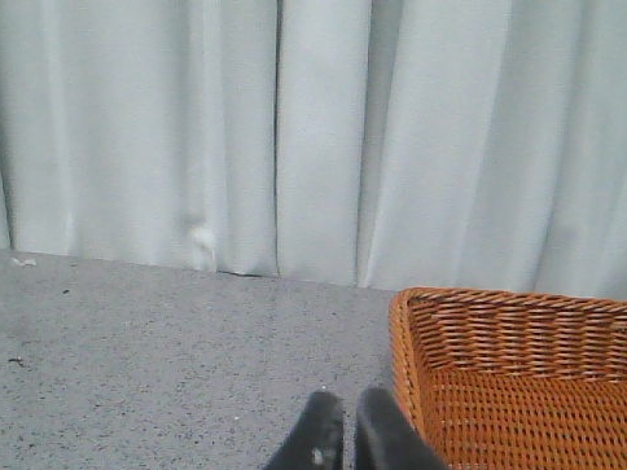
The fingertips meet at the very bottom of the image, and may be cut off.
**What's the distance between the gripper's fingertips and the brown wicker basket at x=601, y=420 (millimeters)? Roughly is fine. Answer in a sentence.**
I'd put it at 375mm.

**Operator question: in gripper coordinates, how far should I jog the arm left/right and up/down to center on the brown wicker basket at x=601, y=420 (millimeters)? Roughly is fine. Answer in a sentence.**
It's 179mm right and 171mm down.

